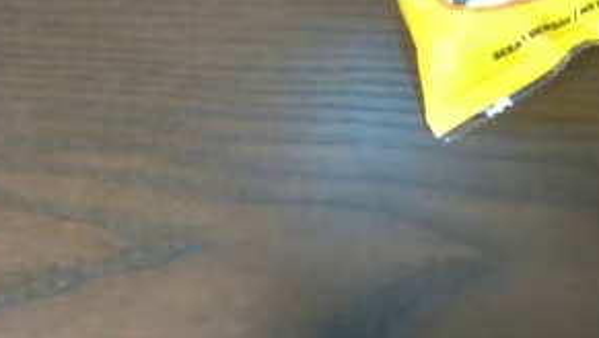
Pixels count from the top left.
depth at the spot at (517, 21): 18.5 centimetres.
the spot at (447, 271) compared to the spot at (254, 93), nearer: The spot at (447, 271).
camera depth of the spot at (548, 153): 19.4 centimetres.
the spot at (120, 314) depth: 18.2 centimetres.
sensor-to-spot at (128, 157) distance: 20.5 centimetres.
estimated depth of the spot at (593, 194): 18.7 centimetres.
